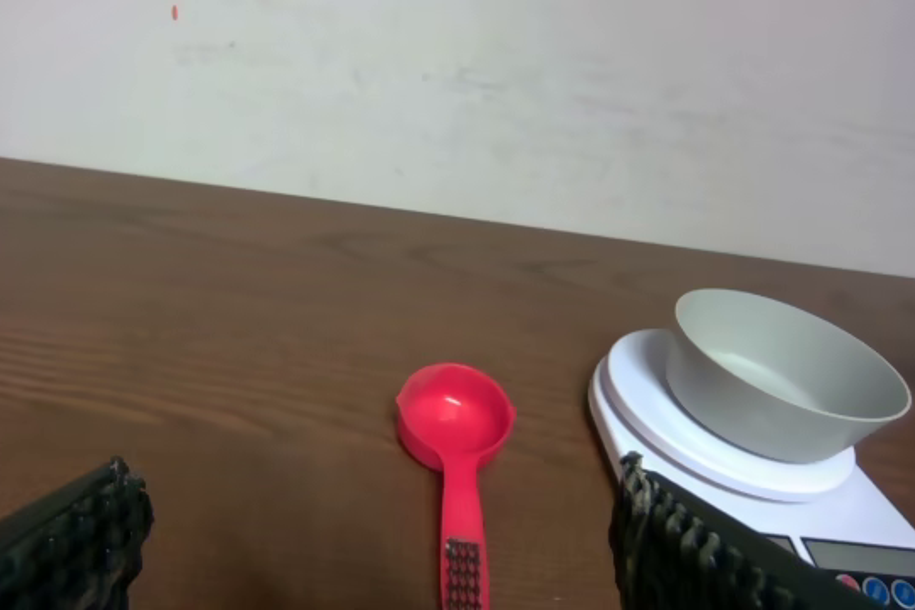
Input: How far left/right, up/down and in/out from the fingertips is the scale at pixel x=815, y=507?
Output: 23 cm to the right, 15 cm down, 14 cm forward
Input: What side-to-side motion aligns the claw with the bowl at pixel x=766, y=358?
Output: 25 cm to the right
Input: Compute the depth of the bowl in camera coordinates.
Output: Approximately 36 cm
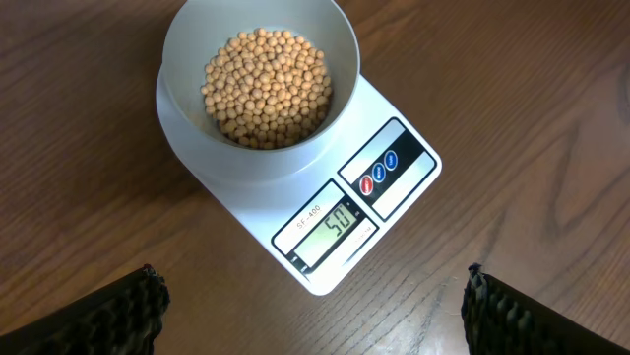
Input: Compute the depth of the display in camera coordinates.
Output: Approximately 25 cm
